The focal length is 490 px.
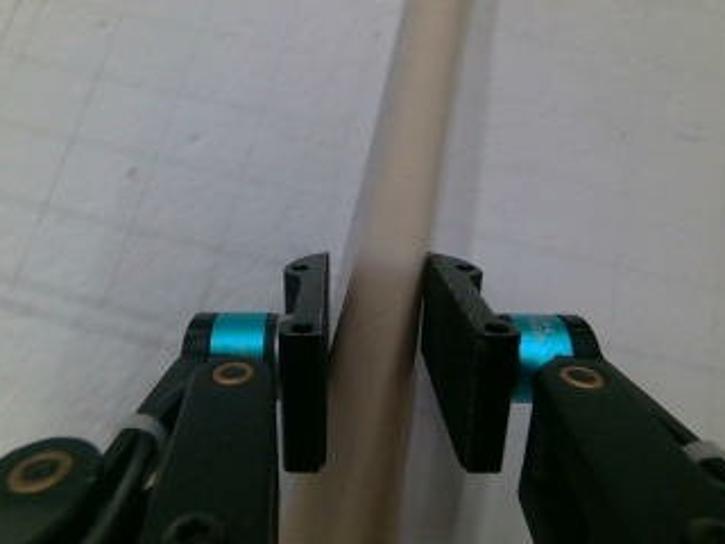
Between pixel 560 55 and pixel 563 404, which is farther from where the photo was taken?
pixel 560 55

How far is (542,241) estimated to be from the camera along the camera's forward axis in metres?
0.13

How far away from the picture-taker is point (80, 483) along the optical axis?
1.99 inches

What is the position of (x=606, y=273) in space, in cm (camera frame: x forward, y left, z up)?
(12.6, -6.0, 0.0)

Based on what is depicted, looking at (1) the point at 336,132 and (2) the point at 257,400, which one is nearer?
(2) the point at 257,400

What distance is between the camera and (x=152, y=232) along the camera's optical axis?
4.83 inches

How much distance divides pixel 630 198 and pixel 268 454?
11.7 centimetres

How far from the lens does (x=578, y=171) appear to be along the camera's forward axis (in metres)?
0.13

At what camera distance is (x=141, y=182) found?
0.12 meters

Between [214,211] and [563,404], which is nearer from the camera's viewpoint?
[563,404]

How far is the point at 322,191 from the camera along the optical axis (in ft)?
0.42

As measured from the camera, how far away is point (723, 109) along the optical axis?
13.8cm

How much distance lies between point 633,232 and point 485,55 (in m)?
0.06

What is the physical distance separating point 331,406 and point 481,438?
0.03m

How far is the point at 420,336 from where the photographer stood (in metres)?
0.10

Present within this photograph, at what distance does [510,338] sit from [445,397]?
20mm

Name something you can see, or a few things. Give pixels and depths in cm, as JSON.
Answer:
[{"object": "handle", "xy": [395, 261], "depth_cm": 10.2}]

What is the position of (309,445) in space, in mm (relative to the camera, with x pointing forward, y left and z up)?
(79, 9, -28)
